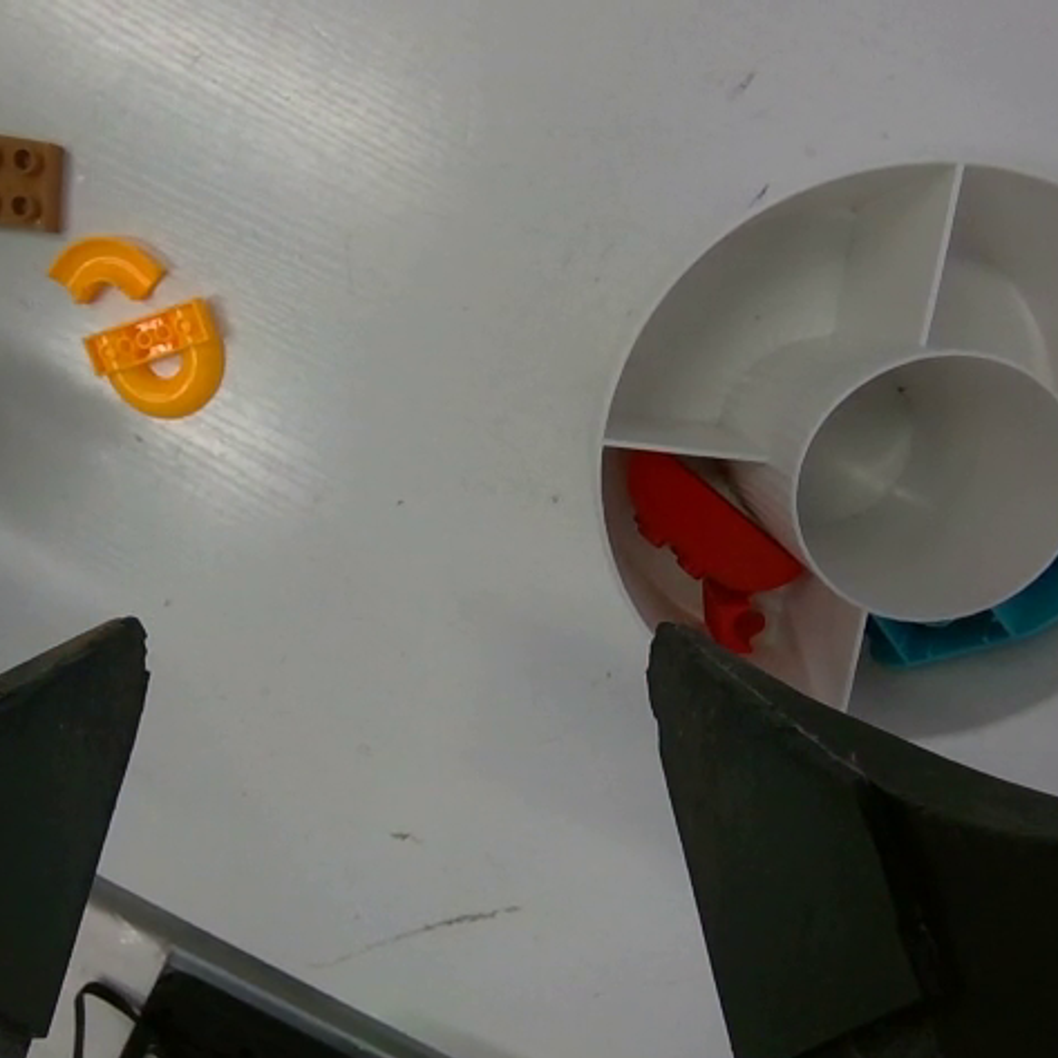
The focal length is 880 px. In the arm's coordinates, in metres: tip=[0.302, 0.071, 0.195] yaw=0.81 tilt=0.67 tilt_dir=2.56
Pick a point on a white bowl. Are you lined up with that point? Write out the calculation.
White bowl: at (763, 334)
Where the gripper would land if lowered straight down: (488, 475)
Gap right in the picture ≈ 0.090 m
Gap up in the picture ≈ 0.052 m
Picture right, in the arm's axes = (cos(yaw), sin(yaw)) = (cos(0.81), sin(0.81)) = (0.689, 0.724)
Picture up, in the arm's axes = (-sin(yaw), cos(yaw)) = (-0.724, 0.689)
Move = gap right * picture right + gap up * picture up = 0.090 * (0.689, 0.724) + 0.052 * (-0.724, 0.689) = (0.024, 0.101) m
Goal = tip + move = (0.302, 0.071) + (0.024, 0.101) = (0.326, 0.172) m
Distance to move = sqrt(0.024^2 + 0.101^2) = 0.104 m
Lined up (within 0.02 m)? 0.104 >= 0.02, so no
